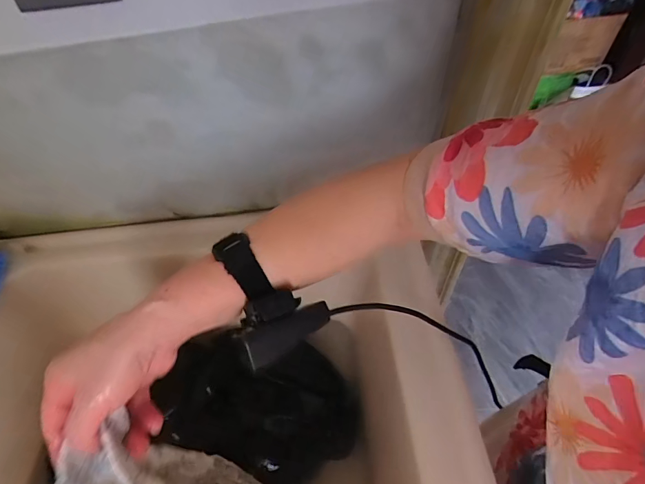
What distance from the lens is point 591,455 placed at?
9.25 inches

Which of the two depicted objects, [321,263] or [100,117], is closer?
[321,263]

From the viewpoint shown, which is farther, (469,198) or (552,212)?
(469,198)

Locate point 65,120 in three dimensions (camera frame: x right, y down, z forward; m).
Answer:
(-0.269, -0.127, 0.384)

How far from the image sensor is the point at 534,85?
1.339 feet

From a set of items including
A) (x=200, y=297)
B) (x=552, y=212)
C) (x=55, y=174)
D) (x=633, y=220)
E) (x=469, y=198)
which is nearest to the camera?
(x=633, y=220)

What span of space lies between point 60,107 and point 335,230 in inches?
12.46

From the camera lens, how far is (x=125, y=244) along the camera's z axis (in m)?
0.50

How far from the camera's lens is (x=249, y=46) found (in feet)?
1.18

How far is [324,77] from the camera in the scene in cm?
39.2

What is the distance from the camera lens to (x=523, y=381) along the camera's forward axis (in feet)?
4.34

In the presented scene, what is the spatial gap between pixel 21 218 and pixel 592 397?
0.62 metres

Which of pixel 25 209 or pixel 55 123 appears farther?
pixel 25 209

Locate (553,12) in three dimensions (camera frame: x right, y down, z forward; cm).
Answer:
(19.1, -19.1, 34.8)

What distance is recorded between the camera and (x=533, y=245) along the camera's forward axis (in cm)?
23.9

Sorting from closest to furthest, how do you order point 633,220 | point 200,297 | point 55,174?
point 633,220, point 200,297, point 55,174

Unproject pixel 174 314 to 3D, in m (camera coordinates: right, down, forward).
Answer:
(-0.105, 0.051, 0.266)

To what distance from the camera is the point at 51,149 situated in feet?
1.35

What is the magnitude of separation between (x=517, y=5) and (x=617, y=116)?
190 millimetres

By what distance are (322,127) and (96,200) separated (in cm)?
30.1

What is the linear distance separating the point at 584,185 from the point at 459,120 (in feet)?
0.81

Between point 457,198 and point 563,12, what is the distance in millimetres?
229

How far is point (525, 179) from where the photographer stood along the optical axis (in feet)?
0.71
